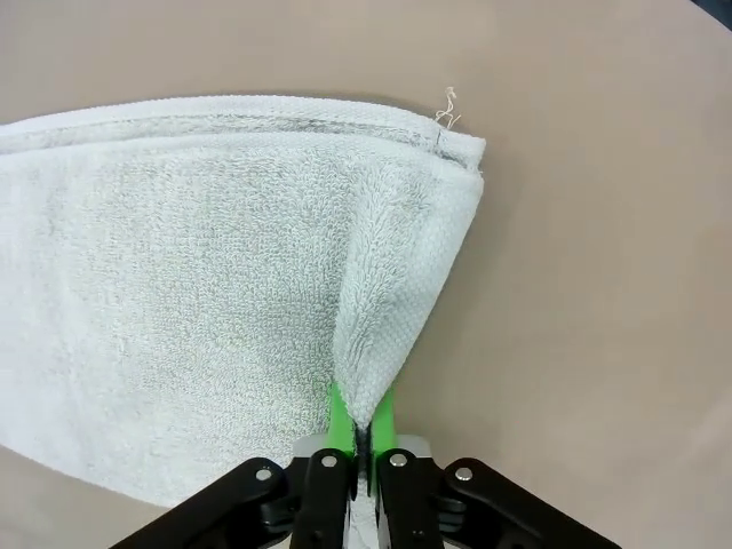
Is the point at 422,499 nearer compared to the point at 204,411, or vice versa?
the point at 422,499

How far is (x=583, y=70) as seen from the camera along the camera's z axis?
0.395 feet

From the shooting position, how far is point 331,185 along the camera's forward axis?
0.123 m

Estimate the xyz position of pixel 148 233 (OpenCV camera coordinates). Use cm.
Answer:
(-7.8, -1.7, 13.2)

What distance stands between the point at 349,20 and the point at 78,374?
184mm

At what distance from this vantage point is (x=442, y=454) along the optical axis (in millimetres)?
165

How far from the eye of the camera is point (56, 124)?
13.1cm

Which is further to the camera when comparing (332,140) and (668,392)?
(668,392)

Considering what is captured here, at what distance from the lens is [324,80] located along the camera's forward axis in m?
0.127

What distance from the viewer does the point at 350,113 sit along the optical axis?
12.0cm

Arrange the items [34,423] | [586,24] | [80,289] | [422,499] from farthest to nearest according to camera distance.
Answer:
1. [34,423]
2. [80,289]
3. [586,24]
4. [422,499]

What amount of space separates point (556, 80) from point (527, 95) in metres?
0.013

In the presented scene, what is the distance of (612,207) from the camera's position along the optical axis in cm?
13.3

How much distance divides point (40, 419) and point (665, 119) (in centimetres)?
33.7

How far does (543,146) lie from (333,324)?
0.313 ft

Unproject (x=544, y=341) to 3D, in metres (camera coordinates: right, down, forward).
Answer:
(0.068, 0.022, 0.149)

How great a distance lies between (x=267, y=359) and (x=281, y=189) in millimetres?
60

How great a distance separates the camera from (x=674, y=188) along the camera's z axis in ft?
0.423

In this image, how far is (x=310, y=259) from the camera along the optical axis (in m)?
0.132

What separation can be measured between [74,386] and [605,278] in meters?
0.234

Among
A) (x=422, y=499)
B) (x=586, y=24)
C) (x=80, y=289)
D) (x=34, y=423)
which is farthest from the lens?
(x=34, y=423)

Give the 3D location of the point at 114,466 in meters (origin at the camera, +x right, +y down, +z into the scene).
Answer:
(-0.133, 0.096, 0.174)

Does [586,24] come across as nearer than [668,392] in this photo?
Yes
